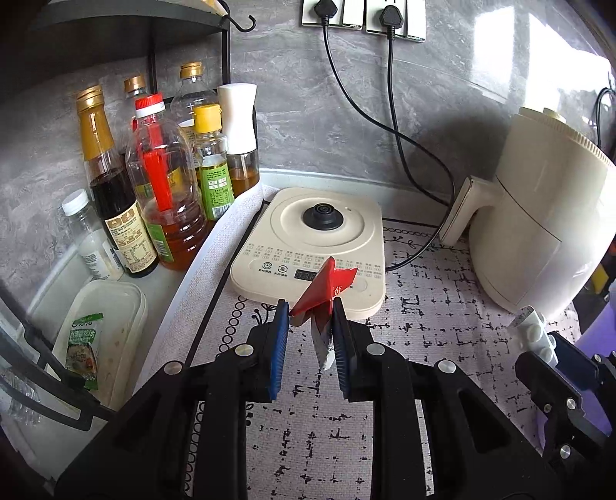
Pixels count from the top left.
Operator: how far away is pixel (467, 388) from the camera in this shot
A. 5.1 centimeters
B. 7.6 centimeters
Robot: A.
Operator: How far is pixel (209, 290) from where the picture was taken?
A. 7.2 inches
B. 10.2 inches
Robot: B.
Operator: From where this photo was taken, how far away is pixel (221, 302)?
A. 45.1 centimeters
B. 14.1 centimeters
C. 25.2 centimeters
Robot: C.
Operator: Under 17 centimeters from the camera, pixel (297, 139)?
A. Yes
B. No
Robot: B.
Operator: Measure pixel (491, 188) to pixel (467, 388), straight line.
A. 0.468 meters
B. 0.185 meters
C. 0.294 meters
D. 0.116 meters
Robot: C.
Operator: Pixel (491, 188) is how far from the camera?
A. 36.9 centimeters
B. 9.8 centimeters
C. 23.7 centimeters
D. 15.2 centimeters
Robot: C.
